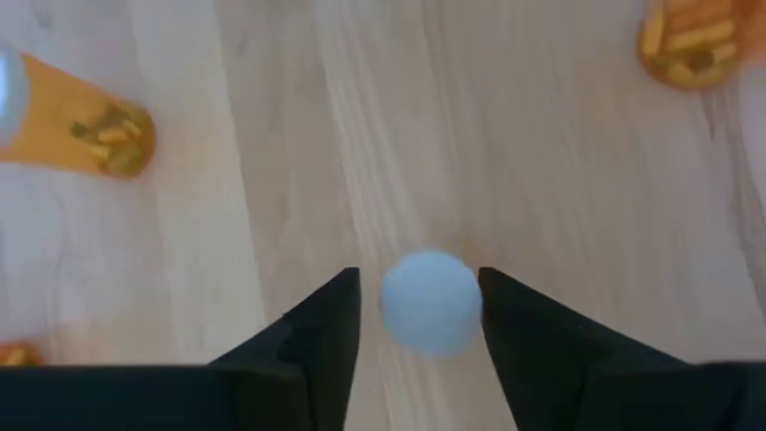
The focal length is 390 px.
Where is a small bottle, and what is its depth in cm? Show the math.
Pixel: (73, 129)
Edge pixels: (66, 169), (80, 79)
Apparent span = sqrt((80 - 66)^2 + (169 - 79)^2) = 91 px
Real span ≈ 3.8 cm
Depth = focal length * real span / apparent span = 390 * 3.8 / 91 = 16.3 cm
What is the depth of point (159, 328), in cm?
18.1
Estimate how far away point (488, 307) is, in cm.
9.8
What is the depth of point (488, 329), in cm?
9.8
